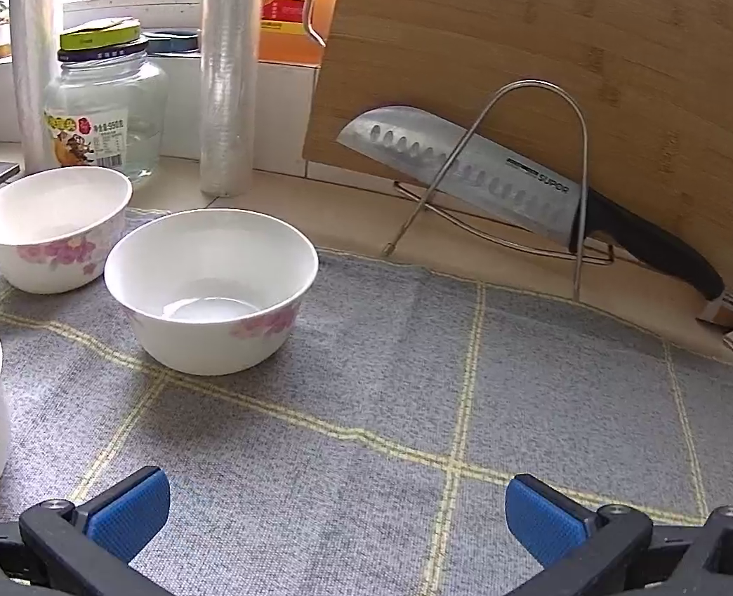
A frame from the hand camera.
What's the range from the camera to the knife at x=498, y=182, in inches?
13.3

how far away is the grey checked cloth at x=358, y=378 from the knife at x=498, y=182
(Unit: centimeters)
16.7

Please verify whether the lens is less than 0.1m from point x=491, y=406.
No.

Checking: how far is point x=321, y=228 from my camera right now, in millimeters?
398

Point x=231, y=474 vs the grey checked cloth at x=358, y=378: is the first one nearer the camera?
Yes.

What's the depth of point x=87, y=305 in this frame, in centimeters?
27.8

